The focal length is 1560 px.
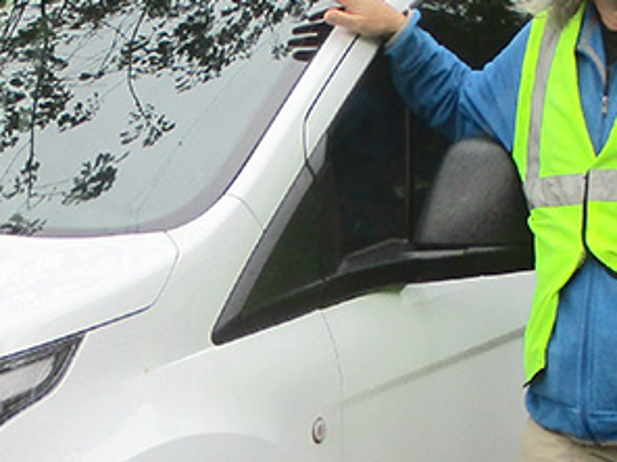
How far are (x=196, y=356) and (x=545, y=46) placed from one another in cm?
88

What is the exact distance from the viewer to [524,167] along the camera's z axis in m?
2.89

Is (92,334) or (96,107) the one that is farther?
(96,107)

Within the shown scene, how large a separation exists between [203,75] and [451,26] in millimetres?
652

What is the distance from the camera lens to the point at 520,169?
2900 millimetres

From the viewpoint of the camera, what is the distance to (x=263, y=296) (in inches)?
109

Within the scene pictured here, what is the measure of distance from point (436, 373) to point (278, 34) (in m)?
0.74

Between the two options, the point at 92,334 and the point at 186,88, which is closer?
the point at 92,334

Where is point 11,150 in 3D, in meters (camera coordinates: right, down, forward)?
(-0.56, -0.15, 2.91)

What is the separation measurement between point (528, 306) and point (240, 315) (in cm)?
94

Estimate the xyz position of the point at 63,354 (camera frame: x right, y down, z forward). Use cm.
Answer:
(-38, 19, 242)

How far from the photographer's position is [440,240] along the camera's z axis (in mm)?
2855

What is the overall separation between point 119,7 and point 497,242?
3.04 feet

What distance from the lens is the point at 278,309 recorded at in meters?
2.79

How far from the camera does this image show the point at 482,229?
9.30ft

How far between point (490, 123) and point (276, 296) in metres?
0.58

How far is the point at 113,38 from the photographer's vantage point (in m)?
3.14

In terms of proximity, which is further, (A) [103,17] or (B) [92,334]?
(A) [103,17]

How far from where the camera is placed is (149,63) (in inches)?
121

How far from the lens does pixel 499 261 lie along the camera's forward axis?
3.36m

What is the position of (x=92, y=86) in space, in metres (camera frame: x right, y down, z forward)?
(-0.42, -0.28, 3.04)
